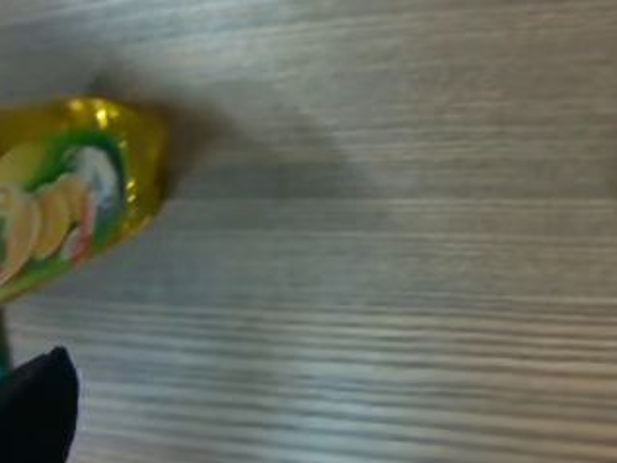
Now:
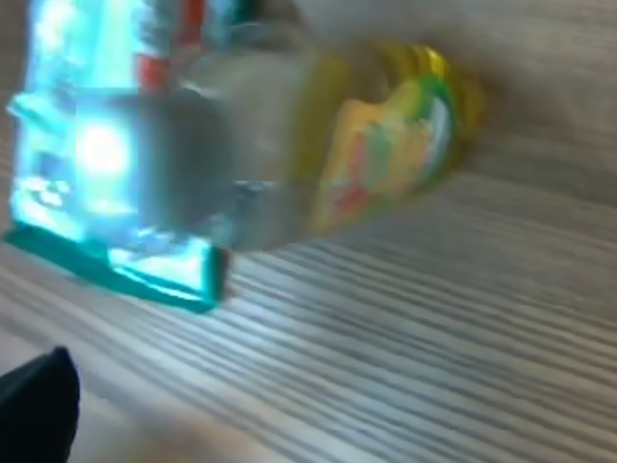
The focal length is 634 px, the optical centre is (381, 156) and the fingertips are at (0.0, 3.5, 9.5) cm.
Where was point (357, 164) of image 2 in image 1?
out of view
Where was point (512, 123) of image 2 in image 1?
[194, 141]
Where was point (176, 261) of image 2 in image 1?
out of view
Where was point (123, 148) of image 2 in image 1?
out of view
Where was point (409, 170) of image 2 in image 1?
[70, 225]
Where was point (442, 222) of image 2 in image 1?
[169, 252]
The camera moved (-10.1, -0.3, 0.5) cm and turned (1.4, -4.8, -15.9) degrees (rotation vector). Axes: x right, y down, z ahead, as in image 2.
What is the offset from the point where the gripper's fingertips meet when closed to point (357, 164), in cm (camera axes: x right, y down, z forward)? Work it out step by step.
Match in image 1: out of view, so can't triangulate
Depth by eye ≈ 17.1 cm
Right of the camera = (x - centre x) · depth / focal length = (357 - 381) · 17.1 / 634 = -0.6 cm
Down from the camera = (y - centre y) · depth / focal length = (164 - 156) · 17.1 / 634 = 0.2 cm
From the fingertips = (right, down, depth) - fingertips = (-0.6, 0.2, 17.1) - (0.0, 3.5, 9.5) = (-0.6, -3.3, 7.6) cm
Between the fingers? no
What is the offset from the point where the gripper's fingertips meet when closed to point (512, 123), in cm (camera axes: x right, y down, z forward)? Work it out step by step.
Match in image 1: (194, 141)
Lens distortion: small
With the camera's turn undone = (194, 141) rotated by (-1.4, 4.8, 15.9) degrees = (259, 114)
Parallax in x = 259 - 512 = -253 px
Pixels from centre = 259 - 381 = -122 px
Depth = (focal length · move right - pixels from centre · move ahead) / parallax = (634 · (-10.1) - (-122) · 0.5) / (-253) = (-6403.4 - (-61)) / (-253) = -6342.4 / (-253) = 25.1 cm
Right of the camera = (x - centre x) · depth / focal length = (512 - 381) · 25.1 / 634 = 5.2 cm
Down from the camera = (y - centre y) · depth / focal length = (123 - 156) · 25.1 / 634 = -1.3 cm
From the fingertips = (right, down, depth) - fingertips = (5.2, -1.3, 25.1) - (0.0, 3.5, 9.5) = (5.2, -4.8, 15.6) cm
Between the fingers? no
